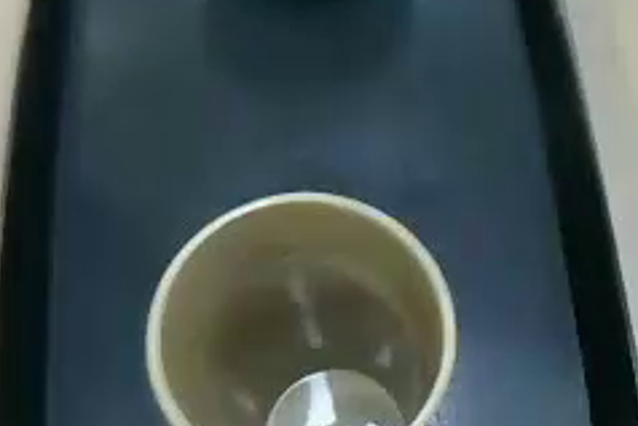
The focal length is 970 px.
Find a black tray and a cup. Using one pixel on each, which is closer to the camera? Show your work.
Black tray: pixel (403, 84), depth ≈ 49.9 cm
Cup: pixel (301, 320), depth ≈ 36.8 cm
Compare the depths: 36.8 < 49.9
Closer: cup
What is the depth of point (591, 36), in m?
0.519
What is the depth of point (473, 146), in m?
0.485
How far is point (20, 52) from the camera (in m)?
0.514
